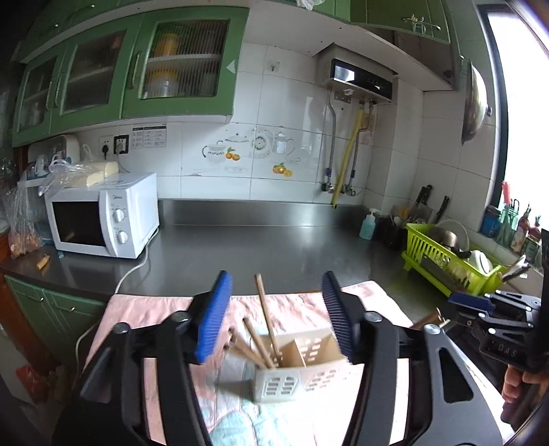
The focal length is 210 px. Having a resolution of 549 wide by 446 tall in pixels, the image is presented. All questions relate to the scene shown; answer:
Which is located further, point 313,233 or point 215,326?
point 313,233

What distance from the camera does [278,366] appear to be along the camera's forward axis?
0.276 m

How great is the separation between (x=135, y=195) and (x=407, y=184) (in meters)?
1.285

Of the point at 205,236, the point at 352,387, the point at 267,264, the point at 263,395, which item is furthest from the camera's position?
the point at 205,236

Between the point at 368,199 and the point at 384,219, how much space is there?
161 mm

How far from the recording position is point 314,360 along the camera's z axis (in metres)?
0.310

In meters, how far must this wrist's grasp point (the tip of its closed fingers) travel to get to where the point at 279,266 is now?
0.596

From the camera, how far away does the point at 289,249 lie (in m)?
0.841

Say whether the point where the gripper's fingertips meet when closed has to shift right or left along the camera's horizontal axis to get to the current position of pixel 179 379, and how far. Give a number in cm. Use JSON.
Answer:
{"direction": "left", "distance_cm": 3.0}

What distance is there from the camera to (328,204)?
111.1cm

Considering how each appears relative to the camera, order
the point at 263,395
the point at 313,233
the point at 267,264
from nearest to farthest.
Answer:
the point at 263,395 < the point at 267,264 < the point at 313,233

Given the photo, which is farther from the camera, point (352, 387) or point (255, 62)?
point (255, 62)

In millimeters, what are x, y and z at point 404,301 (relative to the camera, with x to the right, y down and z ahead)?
(418, 258, 566)

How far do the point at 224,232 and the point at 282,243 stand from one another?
0.263 meters

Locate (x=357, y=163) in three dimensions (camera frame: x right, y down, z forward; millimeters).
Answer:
(437, -317, 1056)

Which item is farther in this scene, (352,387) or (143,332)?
(352,387)

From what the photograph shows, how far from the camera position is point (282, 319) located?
1.529ft

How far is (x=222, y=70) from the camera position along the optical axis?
1.634 feet

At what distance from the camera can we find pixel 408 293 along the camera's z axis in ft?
1.987

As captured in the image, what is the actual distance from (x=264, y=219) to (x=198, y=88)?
2.195 feet

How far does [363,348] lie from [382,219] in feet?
3.562

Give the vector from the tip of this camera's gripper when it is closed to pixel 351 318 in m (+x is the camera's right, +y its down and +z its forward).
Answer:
(0.032, 0.007, -0.051)

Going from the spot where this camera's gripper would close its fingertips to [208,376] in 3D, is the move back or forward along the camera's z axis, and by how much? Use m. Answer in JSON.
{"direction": "forward", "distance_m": 0.165}

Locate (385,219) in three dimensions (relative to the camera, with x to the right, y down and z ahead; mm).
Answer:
(576, -14, 1019)

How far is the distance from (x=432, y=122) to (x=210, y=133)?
45.51 inches

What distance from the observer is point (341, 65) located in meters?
0.683

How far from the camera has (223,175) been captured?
3.070 feet
